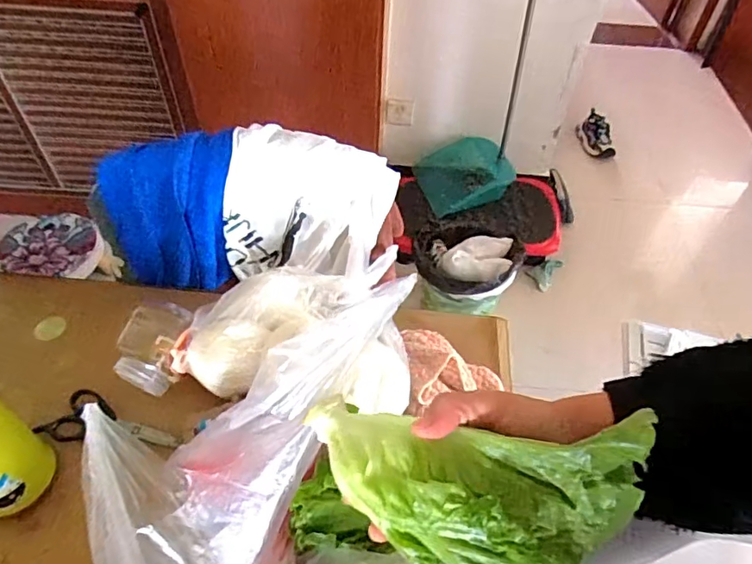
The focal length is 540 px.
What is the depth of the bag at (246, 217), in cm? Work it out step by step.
Opposite edges: (94, 219), (398, 182)
Real size parallel to the image plane ≈ 36.4 cm
Size in the image = √((398 − 94)² + (219 − 182)²) = 306 px
Depth = focal length × real size / size in the image = 540 × 36.4 / 306 = 64.2 cm
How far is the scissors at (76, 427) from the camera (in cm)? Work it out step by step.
Opposite edges: (33, 431), (182, 439)
Real size parallel to the image plane ≈ 14.8 cm
Size in the image = √((182 − 33)² + (439 − 431)²) = 149 px
Depth = focal length × real size / size in the image = 540 × 14.8 / 149 = 53.6 cm
